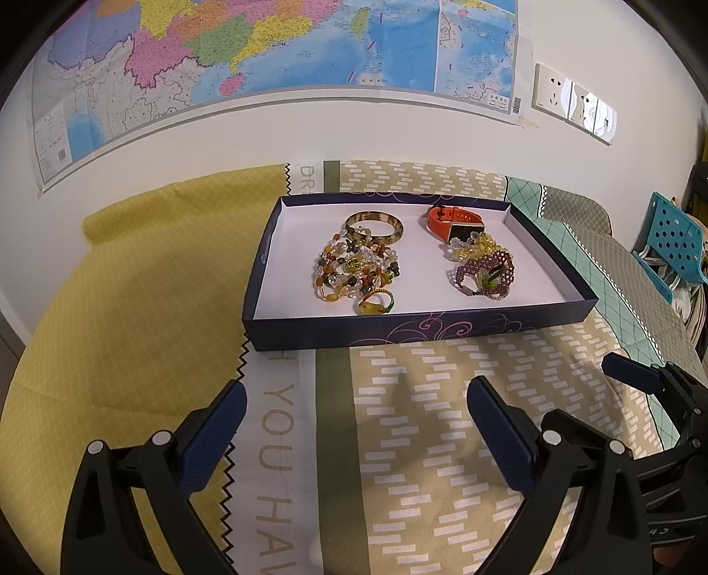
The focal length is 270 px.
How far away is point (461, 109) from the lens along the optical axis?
30.0 cm

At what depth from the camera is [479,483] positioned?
116 millimetres

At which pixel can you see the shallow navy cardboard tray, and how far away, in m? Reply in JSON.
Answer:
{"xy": [443, 330], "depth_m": 0.177}

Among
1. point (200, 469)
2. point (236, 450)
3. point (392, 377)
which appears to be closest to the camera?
point (200, 469)

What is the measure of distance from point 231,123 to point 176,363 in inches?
12.85

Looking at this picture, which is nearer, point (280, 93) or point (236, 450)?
point (236, 450)

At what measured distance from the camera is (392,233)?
0.918 feet

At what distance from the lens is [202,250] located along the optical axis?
26.5cm

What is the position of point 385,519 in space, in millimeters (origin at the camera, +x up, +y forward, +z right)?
(-107, 105, 15)

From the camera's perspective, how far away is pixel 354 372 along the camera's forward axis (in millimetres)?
169

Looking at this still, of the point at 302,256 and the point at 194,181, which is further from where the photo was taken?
the point at 194,181

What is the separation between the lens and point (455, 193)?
0.374 m

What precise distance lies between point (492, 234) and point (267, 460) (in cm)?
32.2

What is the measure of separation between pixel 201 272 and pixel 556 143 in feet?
1.918

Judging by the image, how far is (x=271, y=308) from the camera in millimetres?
200

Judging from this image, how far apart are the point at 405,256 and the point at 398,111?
9.09 inches

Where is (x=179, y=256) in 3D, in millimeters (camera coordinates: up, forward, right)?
(55, 257, -199)

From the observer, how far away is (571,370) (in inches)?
6.39
